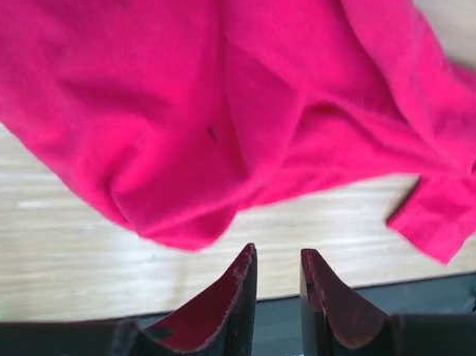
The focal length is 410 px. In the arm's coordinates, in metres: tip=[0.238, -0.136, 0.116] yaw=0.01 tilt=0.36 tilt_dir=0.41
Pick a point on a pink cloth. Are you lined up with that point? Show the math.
Pink cloth: at (194, 85)
Where the gripper would land: (230, 140)
Offset right in the picture: about -0.010 m
Offset up in the picture: about 0.018 m
Picture right, in the arm's axes = (cos(yaw), sin(yaw)) = (cos(0.01), sin(0.01)) = (1.000, 0.010)
Picture up, in the arm's axes = (-sin(yaw), cos(yaw)) = (-0.010, 1.000)
Move = offset right * picture right + offset up * picture up = -0.010 * (1.000, 0.010) + 0.018 * (-0.010, 1.000) = (-0.010, 0.018) m
Goal = tip + move = (0.238, -0.136) + (-0.010, 0.018) = (0.228, -0.118) m
Length of the move = sqrt((-0.010)^2 + 0.018^2) = 0.021 m
Lined up (within 0.02 m)? 0.021 >= 0.02, so no
